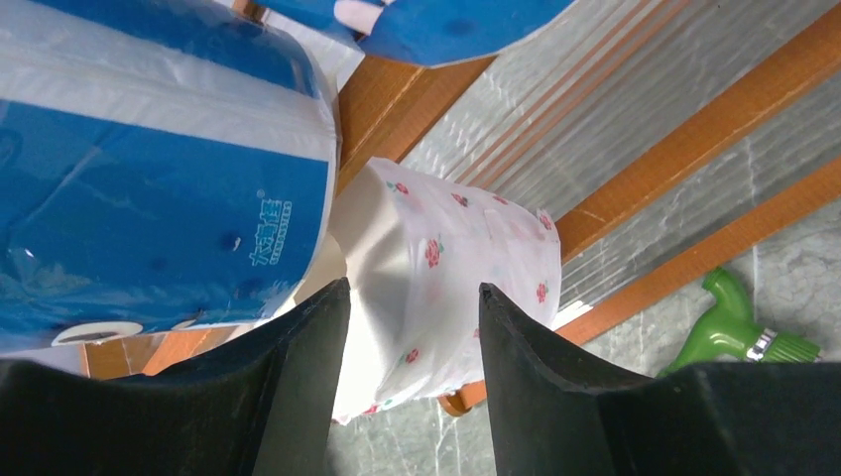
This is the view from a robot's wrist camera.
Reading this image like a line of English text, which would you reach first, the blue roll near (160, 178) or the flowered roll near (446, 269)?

the blue roll

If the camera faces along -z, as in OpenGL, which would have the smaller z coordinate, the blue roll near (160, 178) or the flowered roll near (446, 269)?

the flowered roll

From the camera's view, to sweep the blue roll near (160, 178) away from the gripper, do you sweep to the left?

yes

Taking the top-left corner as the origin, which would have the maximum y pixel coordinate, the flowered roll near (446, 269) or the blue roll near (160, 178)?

the flowered roll

